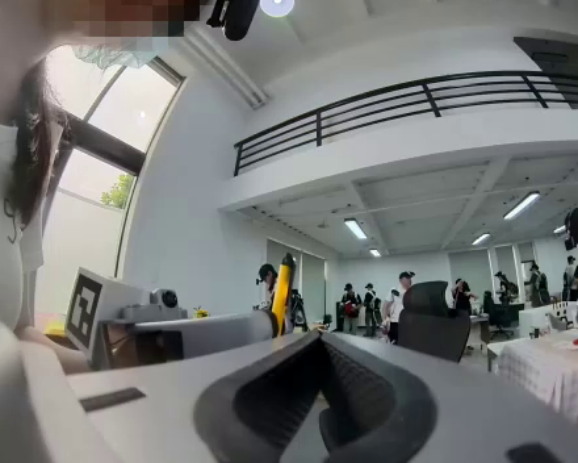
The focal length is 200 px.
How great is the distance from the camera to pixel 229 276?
288.1 centimetres

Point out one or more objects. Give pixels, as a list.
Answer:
- knife (287, 287)

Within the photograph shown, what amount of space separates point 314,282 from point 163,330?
4966mm

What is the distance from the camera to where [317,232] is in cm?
443.6

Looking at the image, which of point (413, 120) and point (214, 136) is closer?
point (413, 120)

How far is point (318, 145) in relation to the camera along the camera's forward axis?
2444mm

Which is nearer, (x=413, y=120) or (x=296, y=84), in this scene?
(x=413, y=120)

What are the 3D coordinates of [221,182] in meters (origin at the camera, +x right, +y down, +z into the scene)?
(-1.038, -0.742, 3.000)

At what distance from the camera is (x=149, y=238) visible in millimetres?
2073

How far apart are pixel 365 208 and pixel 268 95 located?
9.110ft

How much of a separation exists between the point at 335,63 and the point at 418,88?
1.55 m

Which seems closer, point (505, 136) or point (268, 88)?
point (505, 136)

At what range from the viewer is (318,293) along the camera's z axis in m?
4.92

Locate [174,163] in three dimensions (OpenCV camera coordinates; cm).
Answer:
(-149.2, -85.5, 240.5)

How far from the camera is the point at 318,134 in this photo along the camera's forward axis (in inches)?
97.33

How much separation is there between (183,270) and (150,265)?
15.89 inches

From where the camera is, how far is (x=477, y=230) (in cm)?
358.1

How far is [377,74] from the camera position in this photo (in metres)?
2.31
